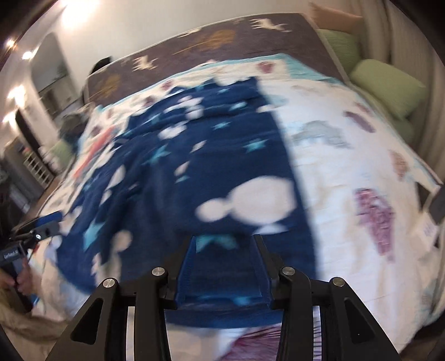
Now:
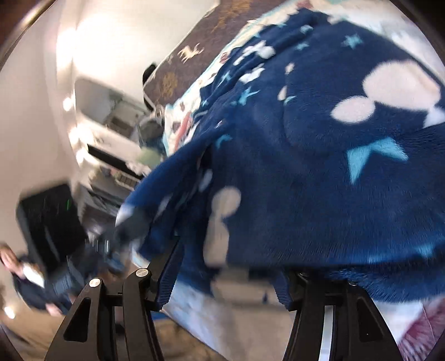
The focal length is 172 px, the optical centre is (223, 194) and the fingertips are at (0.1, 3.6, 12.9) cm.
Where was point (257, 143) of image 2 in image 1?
[151, 204]
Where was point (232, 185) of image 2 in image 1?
[128, 230]
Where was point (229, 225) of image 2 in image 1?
[122, 258]
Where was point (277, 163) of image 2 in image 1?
[159, 225]
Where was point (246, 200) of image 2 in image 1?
[135, 244]
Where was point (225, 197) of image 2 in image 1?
[122, 237]
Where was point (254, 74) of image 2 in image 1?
[174, 130]
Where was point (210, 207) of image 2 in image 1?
[111, 240]
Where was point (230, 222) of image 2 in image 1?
[122, 255]
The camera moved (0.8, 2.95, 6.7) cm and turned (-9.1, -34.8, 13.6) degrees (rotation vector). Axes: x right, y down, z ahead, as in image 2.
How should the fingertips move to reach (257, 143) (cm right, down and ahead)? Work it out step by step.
Match in image 1: (151, 204)
Lens distortion: too large to triangulate
Depth: about 13.5 cm
Right of the camera: about 2.8 cm
Down from the camera: about -4.2 cm
From the fingertips = (right, down, depth) - fingertips = (2.8, -4.2, 13.5) - (0.1, 3.6, 12.9) = (2.7, -7.8, 0.6) cm
Between the fingers? no
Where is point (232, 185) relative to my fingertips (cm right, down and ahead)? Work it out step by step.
Match in image 1: (128, 230)
Lens distortion: too large to triangulate
Depth: about 14.1 cm
Right of the camera = (x - centre x) * depth / focal length = (232 - 223) * 14.1 / 172 = 0.7 cm
Down from the camera = (y - centre y) * depth / focal length = (185 - 194) * 14.1 / 172 = -0.7 cm
From the fingertips = (right, down, depth) - fingertips = (0.7, -0.7, 14.1) - (0.1, 3.6, 12.9) = (0.6, -4.3, 1.2) cm
Between the fingers? no
